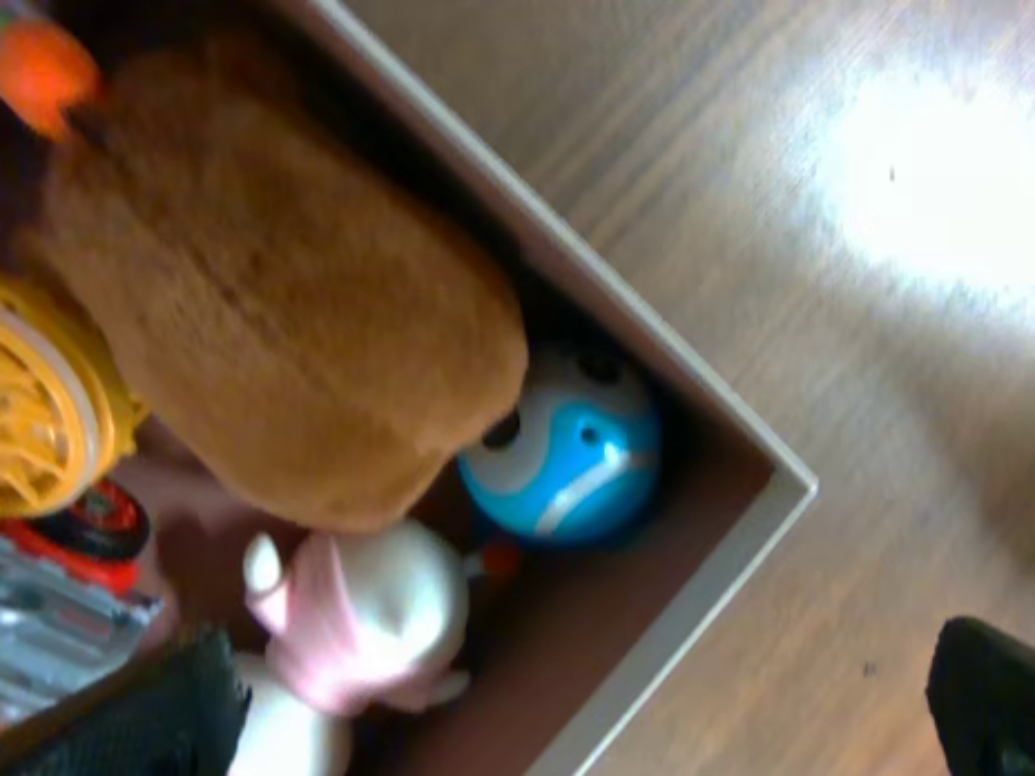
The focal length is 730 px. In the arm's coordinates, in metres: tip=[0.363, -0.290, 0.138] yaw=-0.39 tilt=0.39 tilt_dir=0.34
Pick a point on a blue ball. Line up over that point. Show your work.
Blue ball: at (558, 469)
Spot straight below the gripper: (477, 454)
Gap right in the picture ≈ 0.019 m
Gap up in the picture ≈ -0.002 m
Picture right, in the arm's axes = (cos(yaw), sin(yaw)) = (cos(-0.39), sin(-0.39)) = (0.925, -0.380)
Picture up, in the arm's axes = (-sin(yaw), cos(yaw)) = (0.380, 0.925)
Move = gap right × picture right + gap up × picture up = 0.019 × (0.925, -0.380) + (-0.002) × (0.380, 0.925) = (0.017, -0.009) m
Goal = tip + move = (0.363, -0.290) + (0.017, -0.009) = (0.380, -0.299) m
Length of the move = √(0.017² + (-0.009)²) = 0.019 m
Already lined up (within 0.02 m)? 0.019 < 0.02, so yes
